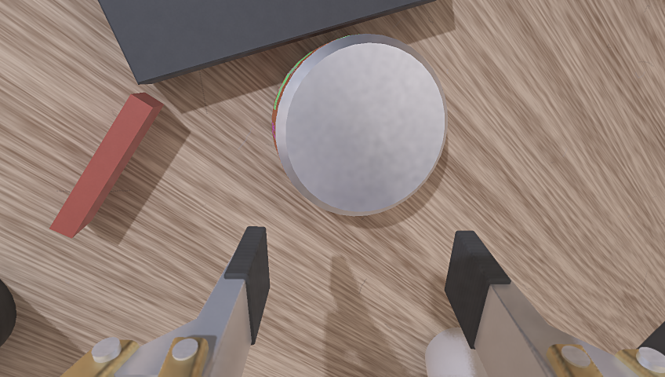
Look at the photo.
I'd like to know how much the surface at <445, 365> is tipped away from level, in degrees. 80 deg
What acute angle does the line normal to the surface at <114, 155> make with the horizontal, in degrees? 90 deg
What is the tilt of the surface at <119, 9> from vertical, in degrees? 90 deg
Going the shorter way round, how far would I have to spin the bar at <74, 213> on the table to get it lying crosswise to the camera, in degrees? 53 deg
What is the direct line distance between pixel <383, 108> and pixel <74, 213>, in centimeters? 15 centimetres
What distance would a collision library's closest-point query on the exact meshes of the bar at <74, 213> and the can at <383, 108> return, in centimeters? 5 centimetres
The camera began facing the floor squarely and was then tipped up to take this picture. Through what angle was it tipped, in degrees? 23 deg
